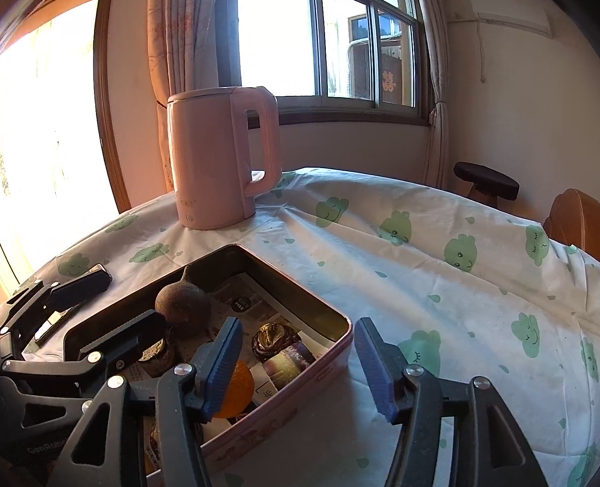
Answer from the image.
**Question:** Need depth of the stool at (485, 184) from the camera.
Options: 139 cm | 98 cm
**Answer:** 139 cm

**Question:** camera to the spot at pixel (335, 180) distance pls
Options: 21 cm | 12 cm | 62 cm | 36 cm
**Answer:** 36 cm

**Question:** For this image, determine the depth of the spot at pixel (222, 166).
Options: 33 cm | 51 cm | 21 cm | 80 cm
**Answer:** 33 cm

